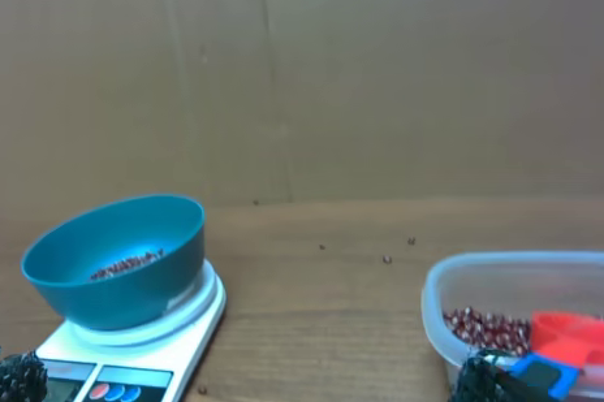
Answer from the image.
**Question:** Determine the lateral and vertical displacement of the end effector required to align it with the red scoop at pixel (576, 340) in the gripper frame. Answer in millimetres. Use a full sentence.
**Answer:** In the gripper frame, pointing the fingers straight at the red scoop at pixel (576, 340) calls for a shift of 179 mm to the right and 85 mm down.

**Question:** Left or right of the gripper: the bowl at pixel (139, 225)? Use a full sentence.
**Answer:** The lateral correction needed for the bowl at pixel (139, 225) is to the left.

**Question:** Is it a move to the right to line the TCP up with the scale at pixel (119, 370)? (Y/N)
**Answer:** N.

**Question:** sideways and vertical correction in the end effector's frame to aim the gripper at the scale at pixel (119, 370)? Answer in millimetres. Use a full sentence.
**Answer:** The in-plane displacement from the gripper axis to the scale at pixel (119, 370) amounts to 111 mm to the left and 181 mm down.

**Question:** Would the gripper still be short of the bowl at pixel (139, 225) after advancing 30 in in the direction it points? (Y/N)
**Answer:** N.

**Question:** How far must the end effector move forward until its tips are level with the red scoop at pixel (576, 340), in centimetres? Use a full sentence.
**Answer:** Counting only the direction the gripper points, the red scoop at pixel (576, 340) is ahead of the jaw tips by 11.5 cm.

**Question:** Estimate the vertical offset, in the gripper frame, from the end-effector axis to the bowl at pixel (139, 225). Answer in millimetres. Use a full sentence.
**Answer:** In the gripper's own frame, the vertical correction needed to align with the bowl at pixel (139, 225) is 126 mm down.

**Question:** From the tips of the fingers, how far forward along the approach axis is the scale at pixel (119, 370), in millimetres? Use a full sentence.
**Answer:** The approach depth from the fingertips to the scale at pixel (119, 370) is about 191 mm.

